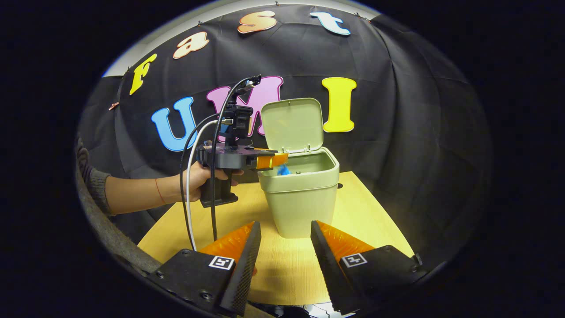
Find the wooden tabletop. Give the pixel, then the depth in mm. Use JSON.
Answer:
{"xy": [352, 207], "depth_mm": 512}

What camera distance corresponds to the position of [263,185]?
33.9 cm

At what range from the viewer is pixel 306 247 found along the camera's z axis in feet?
1.195

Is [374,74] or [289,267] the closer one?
[289,267]

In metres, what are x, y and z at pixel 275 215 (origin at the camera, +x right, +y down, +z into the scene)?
(-0.019, 0.162, 0.372)

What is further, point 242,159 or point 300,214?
point 300,214

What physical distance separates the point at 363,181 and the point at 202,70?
1132 mm

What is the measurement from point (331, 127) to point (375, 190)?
0.555 metres

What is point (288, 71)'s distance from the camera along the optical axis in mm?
472

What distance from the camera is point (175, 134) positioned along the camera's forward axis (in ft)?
1.904

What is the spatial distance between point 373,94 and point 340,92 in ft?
0.613

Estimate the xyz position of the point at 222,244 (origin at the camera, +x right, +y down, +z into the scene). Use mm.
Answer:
(-50, 76, 93)

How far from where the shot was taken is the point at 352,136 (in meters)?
0.630

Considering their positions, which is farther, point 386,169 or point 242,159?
point 386,169

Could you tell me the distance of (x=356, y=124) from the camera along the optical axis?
23.28 inches

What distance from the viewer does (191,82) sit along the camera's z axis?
17.91 inches

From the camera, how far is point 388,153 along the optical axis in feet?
2.102

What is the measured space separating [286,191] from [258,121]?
40.5cm
